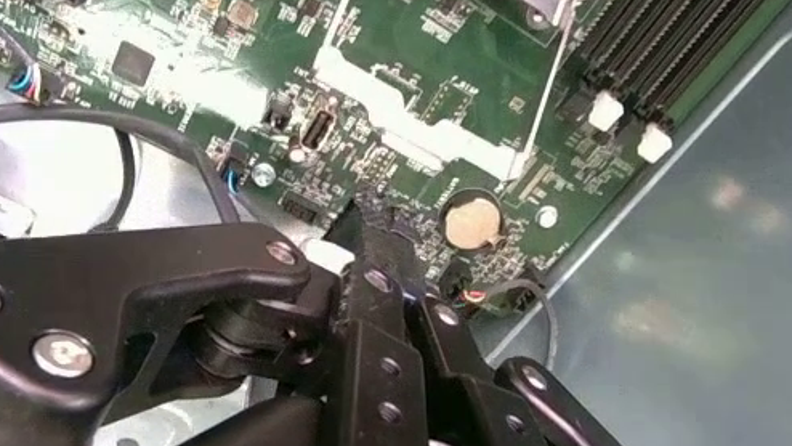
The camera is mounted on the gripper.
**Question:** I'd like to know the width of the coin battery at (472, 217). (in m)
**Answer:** 0.022 m

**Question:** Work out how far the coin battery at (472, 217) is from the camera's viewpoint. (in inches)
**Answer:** 8.6 in

